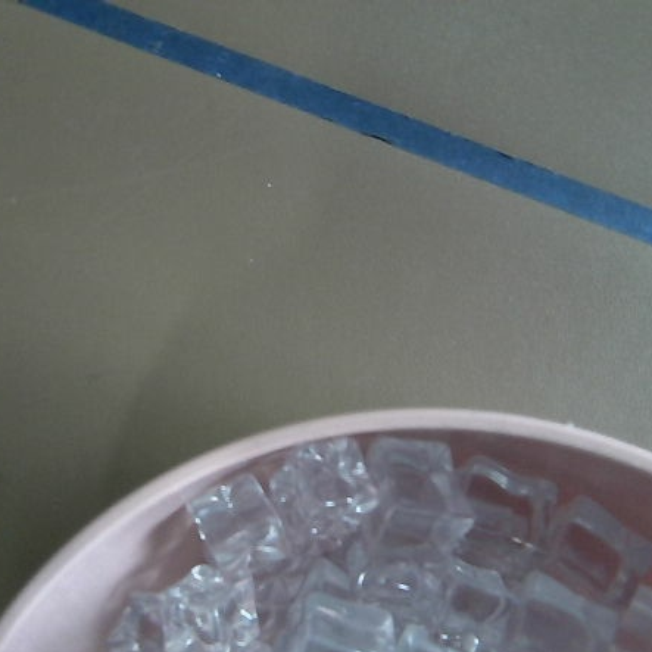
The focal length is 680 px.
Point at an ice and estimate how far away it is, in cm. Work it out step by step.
Pixel: (598, 555)
Endpoints: (551, 525), (638, 580)
Span in pixels = √((638 - 551)² + (580 - 525)²) = 103 px
Physical span ≈ 2.5 cm
Depth = focal length × physical span / span in pixels = 680 × 2.5 / 103 = 16.5 cm
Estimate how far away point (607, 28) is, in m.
0.209
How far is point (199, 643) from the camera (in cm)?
17.4
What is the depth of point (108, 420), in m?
0.227
